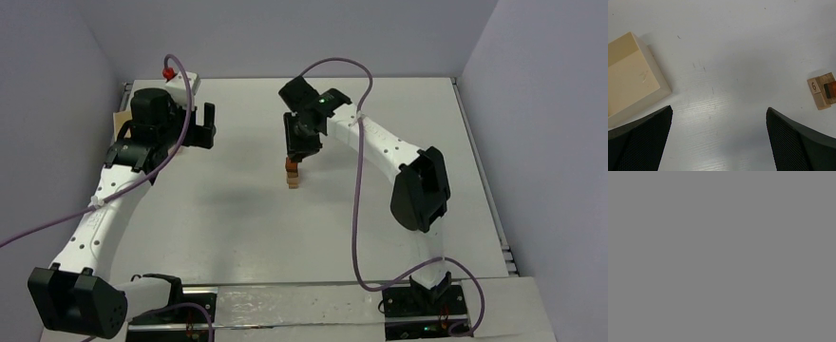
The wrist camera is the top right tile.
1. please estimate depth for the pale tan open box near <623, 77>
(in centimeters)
approx. 41.2 cm
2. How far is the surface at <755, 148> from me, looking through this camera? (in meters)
approx. 0.364 m
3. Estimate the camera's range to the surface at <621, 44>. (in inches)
approx. 14.8 in
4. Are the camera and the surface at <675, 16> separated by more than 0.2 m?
yes
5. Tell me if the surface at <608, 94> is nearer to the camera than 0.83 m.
yes
